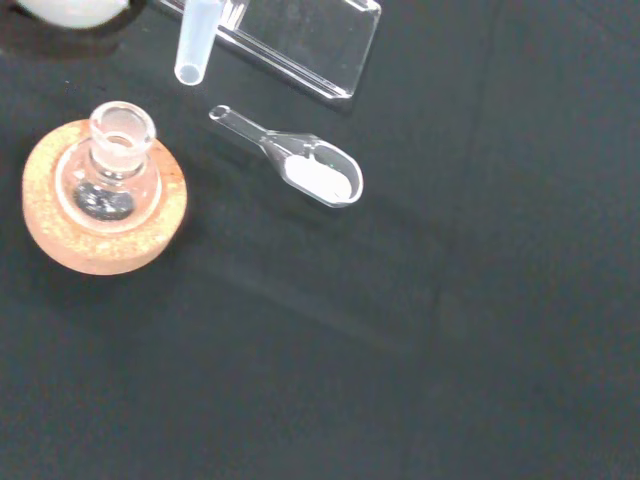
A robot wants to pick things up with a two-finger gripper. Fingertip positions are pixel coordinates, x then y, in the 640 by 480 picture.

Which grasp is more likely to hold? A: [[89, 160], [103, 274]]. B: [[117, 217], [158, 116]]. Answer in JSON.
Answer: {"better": "B", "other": "finger_hits_object"}

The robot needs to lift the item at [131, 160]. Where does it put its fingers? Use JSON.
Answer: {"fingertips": [[56, 111], [185, 174]]}

